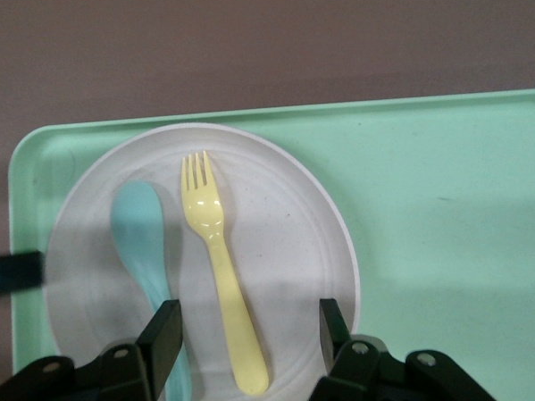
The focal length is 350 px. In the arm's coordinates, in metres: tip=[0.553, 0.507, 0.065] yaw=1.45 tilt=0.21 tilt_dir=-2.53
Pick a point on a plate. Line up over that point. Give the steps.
Plate: pixel (289, 244)
Going straight down, the gripper lands at: (268, 284)
Gap right in the picture ~ 0.014 m
Gap up in the picture ~ 0.026 m
Picture right, in the arm's axes = (cos(yaw), sin(yaw)) = (cos(1.45), sin(1.45)) = (0.121, 0.993)
Picture up, in the arm's axes = (-sin(yaw), cos(yaw)) = (-0.993, 0.121)
Move = gap right * picture right + gap up * picture up = 0.014 * (0.121, 0.993) + 0.026 * (-0.993, 0.121) = (-0.024, 0.017) m
Target = tip + move = (0.553, 0.507) + (-0.024, 0.017) = (0.529, 0.524) m
Length of the move = sqrt((-0.024)**2 + 0.017**2) = 0.029 m
Lined up already (within 0.02 m)? 0.029 >= 0.02, so no
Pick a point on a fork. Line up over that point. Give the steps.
Fork: pixel (200, 195)
Going straight down, the gripper lands at: (268, 284)
Gap right in the picture ~ -0.041 m
Gap up in the picture ~ 0.058 m
Picture right, in the arm's axes = (cos(yaw), sin(yaw)) = (cos(1.45), sin(1.45)) = (0.121, 0.993)
Picture up, in the arm's axes = (-sin(yaw), cos(yaw)) = (-0.993, 0.121)
Move = gap right * picture right + gap up * picture up = -0.041 * (0.121, 0.993) + 0.058 * (-0.993, 0.121) = (-0.063, -0.034) m
Target = tip + move = (0.553, 0.507) + (-0.063, -0.034) = (0.490, 0.473) m
Length of the move = sqrt((-0.063)**2 + (-0.034)**2) = 0.072 m
Lined up already (within 0.02 m)? 0.072 >= 0.02, so no
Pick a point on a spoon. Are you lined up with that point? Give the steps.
Spoon: pixel (137, 217)
Going straight down, the gripper lands at: (268, 284)
Gap right in the picture ~ -0.083 m
Gap up in the picture ~ 0.044 m
Picture right, in the arm's axes = (cos(yaw), sin(yaw)) = (cos(1.45), sin(1.45)) = (0.121, 0.993)
Picture up, in the arm's axes = (-sin(yaw), cos(yaw)) = (-0.993, 0.121)
Move = gap right * picture right + gap up * picture up = -0.083 * (0.121, 0.993) + 0.044 * (-0.993, 0.121) = (-0.054, -0.077) m
Target = tip + move = (0.553, 0.507) + (-0.054, -0.077) = (0.499, 0.430) m
Length of the move = sqrt((-0.054)**2 + (-0.077)**2) = 0.094 m
Lined up (within 0.02 m)? 0.094 >= 0.02, so no
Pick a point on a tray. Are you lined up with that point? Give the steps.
Tray: pixel (440, 182)
Going straight down, the gripper lands at: (268, 284)
Gap right in the picture ~ 0.109 m
Gap up in the picture ~ 0.064 m
Picture right, in the arm's axes = (cos(yaw), sin(yaw)) = (cos(1.45), sin(1.45)) = (0.121, 0.993)
Picture up, in the arm's axes = (-sin(yaw), cos(yaw)) = (-0.993, 0.121)
Move = gap right * picture right + gap up * picture up = 0.109 * (0.121, 0.993) + 0.064 * (-0.993, 0.121) = (-0.050, 0.116) m
Target = tip + move = (0.553, 0.507) + (-0.050, 0.116) = (0.503, 0.623) m
Length of the move = sqrt((-0.050)**2 + 0.116**2) = 0.126 m
Lined up (within 0.02 m)? 0.126 >= 0.02, so no
